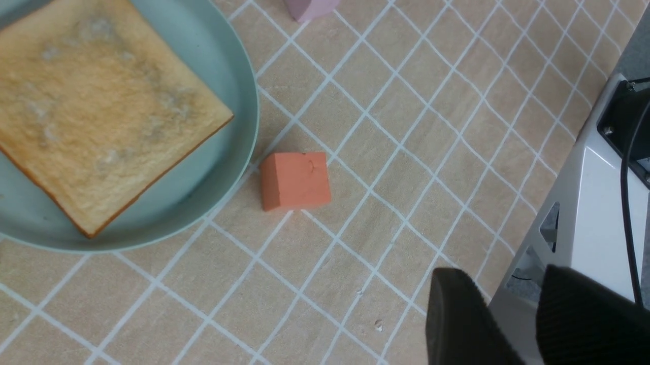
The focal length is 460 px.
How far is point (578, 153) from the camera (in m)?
0.46
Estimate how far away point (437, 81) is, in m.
0.40
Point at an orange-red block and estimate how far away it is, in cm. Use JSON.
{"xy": [294, 170], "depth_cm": 29.4}
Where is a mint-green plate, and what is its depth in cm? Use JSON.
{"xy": [188, 22], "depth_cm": 31.1}
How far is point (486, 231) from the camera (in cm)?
39.5
